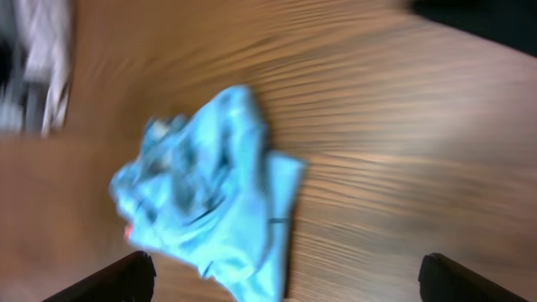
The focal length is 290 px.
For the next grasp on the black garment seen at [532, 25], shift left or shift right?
My answer: right.
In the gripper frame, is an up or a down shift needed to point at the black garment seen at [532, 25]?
Move the gripper up.
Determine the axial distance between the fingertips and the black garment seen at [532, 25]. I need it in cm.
I'd say 15.4 cm.
